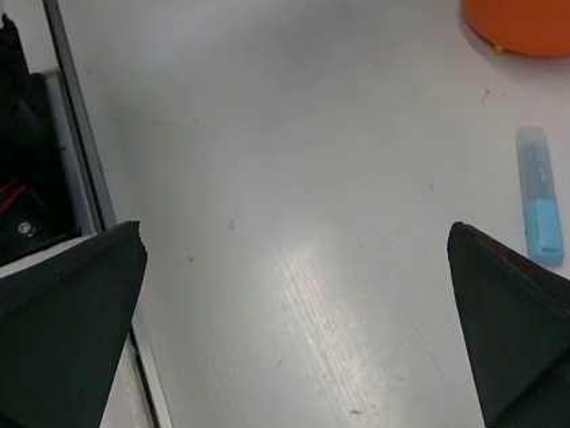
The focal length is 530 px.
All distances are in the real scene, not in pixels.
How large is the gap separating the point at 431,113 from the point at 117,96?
0.963 ft

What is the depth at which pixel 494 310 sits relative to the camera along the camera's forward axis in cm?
11.1

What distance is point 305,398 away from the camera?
0.349 meters

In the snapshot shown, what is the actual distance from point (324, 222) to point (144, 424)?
18.3 cm

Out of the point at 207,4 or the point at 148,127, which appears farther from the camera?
the point at 207,4

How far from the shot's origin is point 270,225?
0.416m

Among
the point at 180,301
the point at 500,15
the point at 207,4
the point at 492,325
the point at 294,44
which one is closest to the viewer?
the point at 492,325

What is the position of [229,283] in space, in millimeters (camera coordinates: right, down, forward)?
(-40, 50, 397)

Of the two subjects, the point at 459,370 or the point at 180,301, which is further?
the point at 180,301

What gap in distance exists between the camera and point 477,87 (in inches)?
18.19

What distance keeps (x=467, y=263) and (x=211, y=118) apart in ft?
1.243

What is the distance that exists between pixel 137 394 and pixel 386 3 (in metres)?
0.428

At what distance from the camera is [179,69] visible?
20.34 inches

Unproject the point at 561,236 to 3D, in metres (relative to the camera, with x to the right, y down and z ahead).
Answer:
(0.196, 0.016, 0.367)

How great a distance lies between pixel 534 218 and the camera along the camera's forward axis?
1.241 ft

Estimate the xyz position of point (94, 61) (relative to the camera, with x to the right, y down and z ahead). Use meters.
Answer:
(-0.193, -0.155, 0.537)

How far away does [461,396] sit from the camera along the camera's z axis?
0.338 meters

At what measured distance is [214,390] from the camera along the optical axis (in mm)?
360

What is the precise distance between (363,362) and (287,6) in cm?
37.3

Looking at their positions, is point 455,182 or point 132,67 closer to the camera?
point 455,182

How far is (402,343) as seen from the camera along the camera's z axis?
0.359 metres

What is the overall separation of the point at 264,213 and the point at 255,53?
0.184 m

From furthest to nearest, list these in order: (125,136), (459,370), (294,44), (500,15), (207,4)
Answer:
(207,4) > (294,44) > (125,136) > (500,15) > (459,370)
